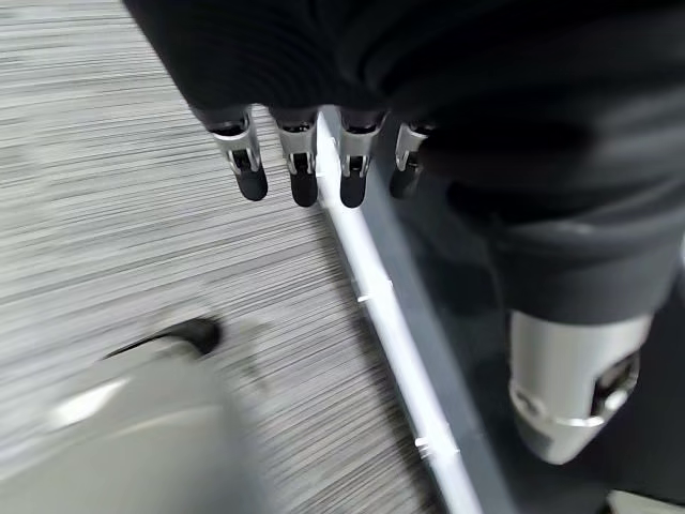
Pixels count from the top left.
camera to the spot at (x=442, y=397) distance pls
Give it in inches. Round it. 21 inches
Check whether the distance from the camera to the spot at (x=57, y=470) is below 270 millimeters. yes
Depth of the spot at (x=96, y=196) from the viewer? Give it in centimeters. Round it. 59 centimeters
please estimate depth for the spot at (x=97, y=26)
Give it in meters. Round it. 0.67 meters
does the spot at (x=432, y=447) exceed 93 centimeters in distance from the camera no
